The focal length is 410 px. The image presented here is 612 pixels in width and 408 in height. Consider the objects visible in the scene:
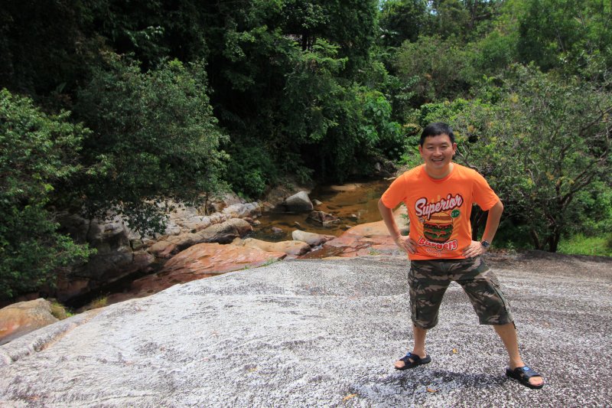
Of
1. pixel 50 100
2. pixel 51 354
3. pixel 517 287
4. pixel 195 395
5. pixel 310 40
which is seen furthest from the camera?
pixel 310 40

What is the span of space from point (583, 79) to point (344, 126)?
11.6m

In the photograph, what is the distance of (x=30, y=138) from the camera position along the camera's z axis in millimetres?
6395

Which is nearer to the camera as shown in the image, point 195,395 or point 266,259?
point 195,395

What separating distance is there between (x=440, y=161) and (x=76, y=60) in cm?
985

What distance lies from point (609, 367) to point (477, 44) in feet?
89.8

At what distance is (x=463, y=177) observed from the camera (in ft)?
8.41

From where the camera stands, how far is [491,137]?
27.2ft

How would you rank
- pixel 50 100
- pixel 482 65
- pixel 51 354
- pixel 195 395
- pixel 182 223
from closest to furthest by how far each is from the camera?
pixel 195 395 → pixel 51 354 → pixel 50 100 → pixel 182 223 → pixel 482 65

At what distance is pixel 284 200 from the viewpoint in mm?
17219

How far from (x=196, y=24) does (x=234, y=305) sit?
11880 mm

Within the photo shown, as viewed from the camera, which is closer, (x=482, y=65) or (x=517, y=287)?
(x=517, y=287)

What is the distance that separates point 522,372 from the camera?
8.53 feet

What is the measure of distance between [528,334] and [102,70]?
9615mm

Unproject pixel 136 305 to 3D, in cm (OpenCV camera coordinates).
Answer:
(-209, 125, 509)

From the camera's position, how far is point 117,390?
9.88 ft

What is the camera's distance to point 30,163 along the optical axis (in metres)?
6.53

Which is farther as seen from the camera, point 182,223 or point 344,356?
point 182,223

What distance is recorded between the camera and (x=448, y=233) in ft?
8.46

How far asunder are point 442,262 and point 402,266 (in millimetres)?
4835

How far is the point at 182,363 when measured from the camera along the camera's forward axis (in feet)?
11.0

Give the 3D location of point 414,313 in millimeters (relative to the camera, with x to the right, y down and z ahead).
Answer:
(719, 727, 2736)

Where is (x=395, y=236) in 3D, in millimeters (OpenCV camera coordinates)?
(616, 225, 2824)
